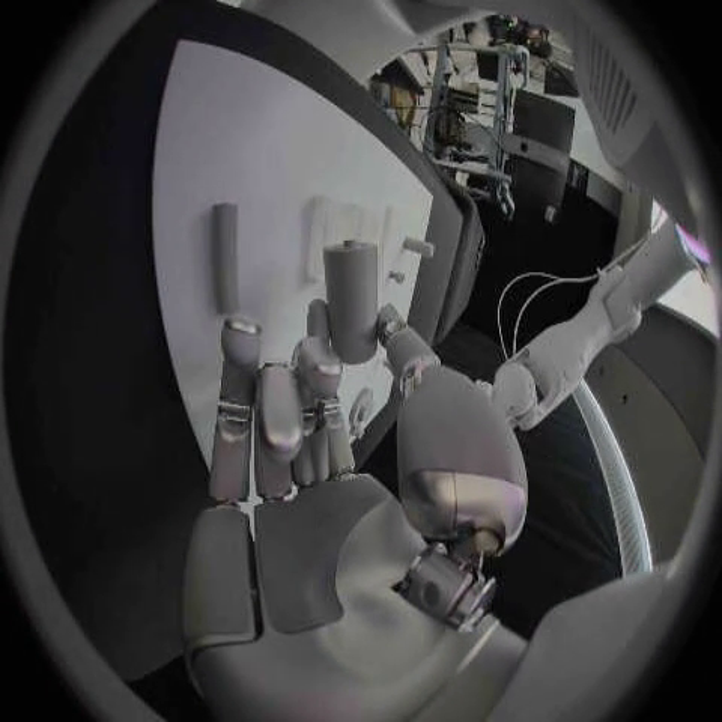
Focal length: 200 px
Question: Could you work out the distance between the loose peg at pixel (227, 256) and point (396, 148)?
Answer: 219 millimeters.

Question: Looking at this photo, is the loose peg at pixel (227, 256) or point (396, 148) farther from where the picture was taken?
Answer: Point (396, 148).

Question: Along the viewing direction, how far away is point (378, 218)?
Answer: 207 millimeters.

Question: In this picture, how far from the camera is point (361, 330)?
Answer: 121 millimeters.

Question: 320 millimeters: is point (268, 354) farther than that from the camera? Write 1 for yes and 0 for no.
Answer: 0

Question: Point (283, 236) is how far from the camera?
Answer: 132 millimeters.

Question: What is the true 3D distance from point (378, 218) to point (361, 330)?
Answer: 144 millimeters.

